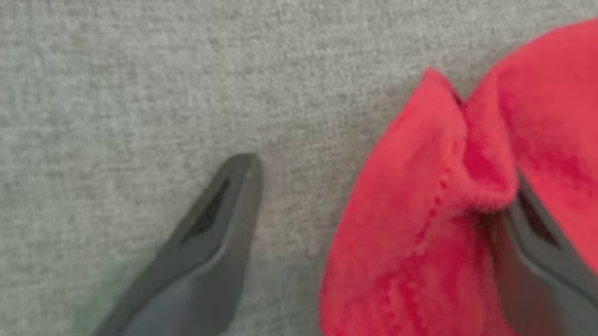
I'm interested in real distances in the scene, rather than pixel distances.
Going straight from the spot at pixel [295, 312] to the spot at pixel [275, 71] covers 4.1cm.
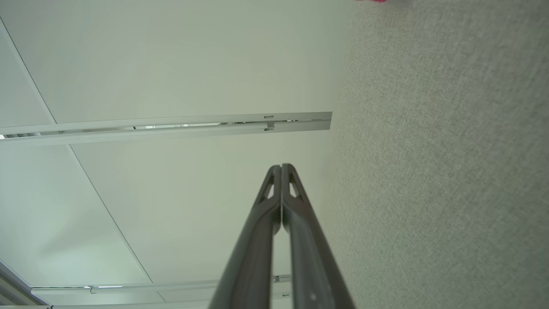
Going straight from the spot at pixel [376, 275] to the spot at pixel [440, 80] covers 21.2cm.
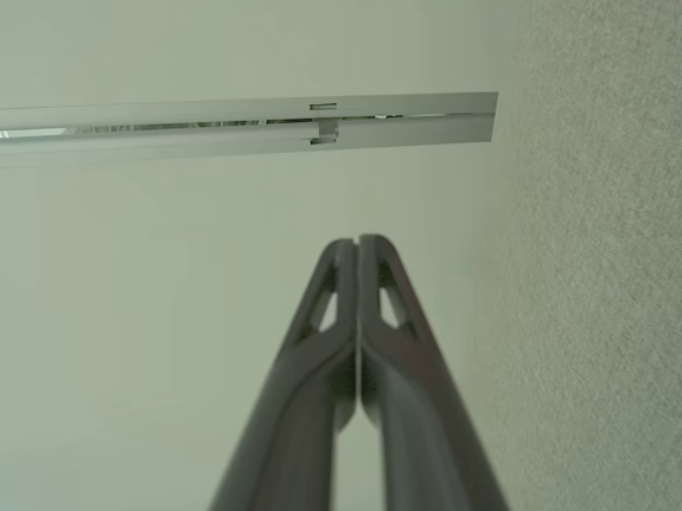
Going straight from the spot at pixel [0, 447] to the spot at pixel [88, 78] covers 73.9cm.
